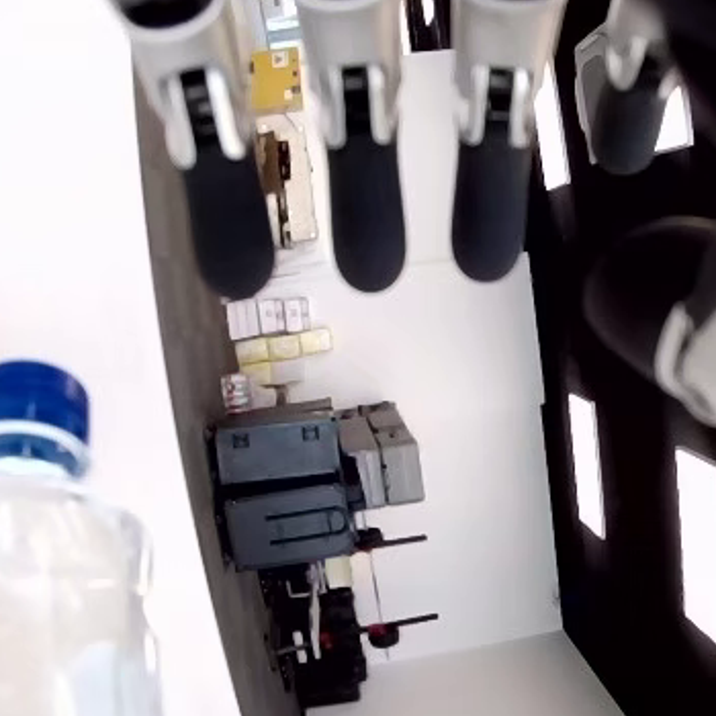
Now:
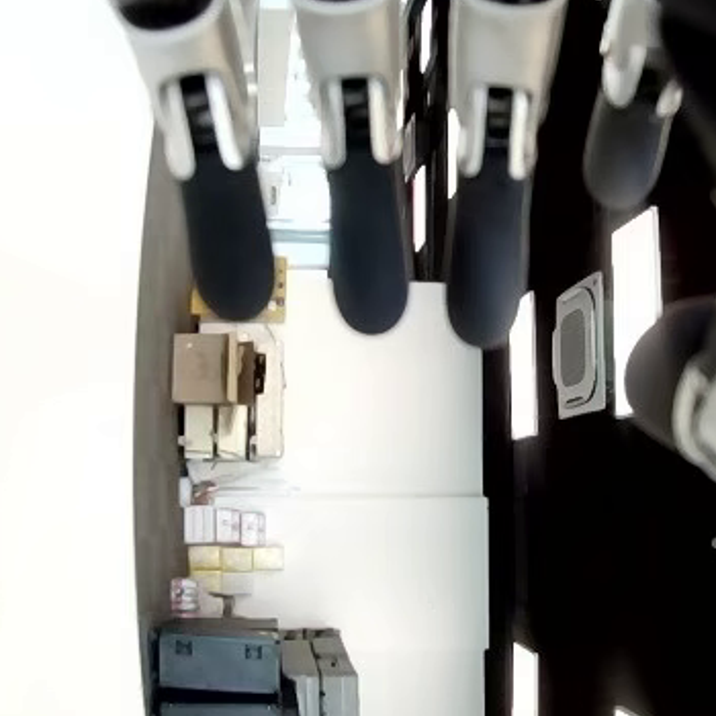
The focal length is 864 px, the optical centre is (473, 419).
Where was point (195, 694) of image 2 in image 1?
[257, 486]
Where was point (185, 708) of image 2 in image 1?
[248, 502]
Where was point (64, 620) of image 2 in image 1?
[65, 242]
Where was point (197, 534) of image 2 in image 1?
[242, 329]
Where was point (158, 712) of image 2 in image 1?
[222, 511]
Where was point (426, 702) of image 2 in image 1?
[488, 465]
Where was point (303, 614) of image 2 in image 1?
[357, 393]
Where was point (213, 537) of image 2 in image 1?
[258, 329]
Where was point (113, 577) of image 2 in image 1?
[126, 239]
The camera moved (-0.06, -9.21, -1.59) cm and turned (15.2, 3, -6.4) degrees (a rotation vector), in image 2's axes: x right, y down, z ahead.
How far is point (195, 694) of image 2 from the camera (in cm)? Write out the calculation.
In image 1: (257, 486)
Lens distortion: too large to triangulate
Depth ≈ 413.3 cm
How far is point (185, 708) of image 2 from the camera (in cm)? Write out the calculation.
In image 1: (248, 502)
Lens distortion: too large to triangulate
Depth ≈ 395.1 cm
